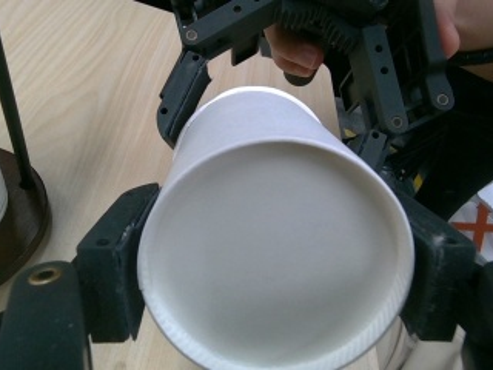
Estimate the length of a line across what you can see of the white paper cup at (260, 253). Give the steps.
Actual span ~ 5.7 cm
Opposite edges: (173, 343), (354, 156)
Span in the image = sqrt((354 - 173)**2 + (343 - 156)**2) = 260 px
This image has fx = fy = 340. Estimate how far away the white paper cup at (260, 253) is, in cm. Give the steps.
Distance from the camera = focal length * actual span / span in the image = 340 * 5.7 / 260 = 7.5 cm
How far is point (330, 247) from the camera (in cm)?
7.2
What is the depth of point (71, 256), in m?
0.196
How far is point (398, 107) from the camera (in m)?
0.143
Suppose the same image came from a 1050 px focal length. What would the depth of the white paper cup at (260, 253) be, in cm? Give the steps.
Distance from the camera = focal length * actual span / span in the image = 1050 * 5.7 / 260 = 23.0 cm
